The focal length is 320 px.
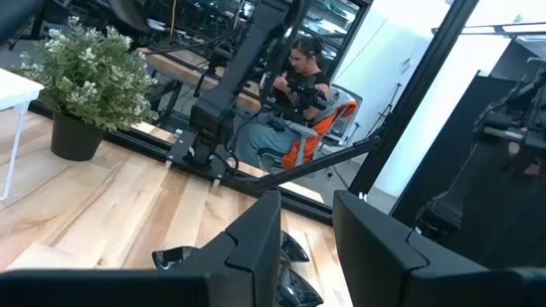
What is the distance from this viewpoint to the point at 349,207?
0.296ft

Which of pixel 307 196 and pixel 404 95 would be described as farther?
pixel 307 196

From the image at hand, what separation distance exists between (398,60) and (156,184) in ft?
11.083

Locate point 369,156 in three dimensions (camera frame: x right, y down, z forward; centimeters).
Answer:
(21.1, 0.6, 70.1)

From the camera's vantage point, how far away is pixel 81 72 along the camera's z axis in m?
0.466

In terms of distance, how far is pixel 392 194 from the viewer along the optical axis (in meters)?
3.398

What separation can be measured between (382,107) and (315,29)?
43.78 inches

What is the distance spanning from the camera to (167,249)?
1.339ft

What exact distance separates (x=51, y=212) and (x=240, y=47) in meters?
0.418

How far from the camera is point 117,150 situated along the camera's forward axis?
63.8cm

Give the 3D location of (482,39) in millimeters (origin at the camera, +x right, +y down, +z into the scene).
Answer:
(2050, -1117, 3069)

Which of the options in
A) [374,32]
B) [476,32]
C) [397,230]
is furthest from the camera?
[374,32]

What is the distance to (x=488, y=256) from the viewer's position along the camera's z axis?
1.829 metres

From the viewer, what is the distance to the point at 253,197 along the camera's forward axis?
71.1 centimetres

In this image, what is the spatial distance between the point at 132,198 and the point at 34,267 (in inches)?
7.45

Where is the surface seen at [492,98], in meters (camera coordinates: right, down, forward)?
(1.503, -0.374, 2.151)

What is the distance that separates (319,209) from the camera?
0.764 m

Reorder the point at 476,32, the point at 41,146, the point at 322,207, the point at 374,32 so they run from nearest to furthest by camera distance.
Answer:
the point at 41,146
the point at 322,207
the point at 476,32
the point at 374,32

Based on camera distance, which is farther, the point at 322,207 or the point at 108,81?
the point at 322,207

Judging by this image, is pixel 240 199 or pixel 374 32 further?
pixel 374 32

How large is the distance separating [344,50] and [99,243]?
3392 millimetres

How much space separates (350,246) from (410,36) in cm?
377.2

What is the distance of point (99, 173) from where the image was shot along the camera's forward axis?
540 millimetres
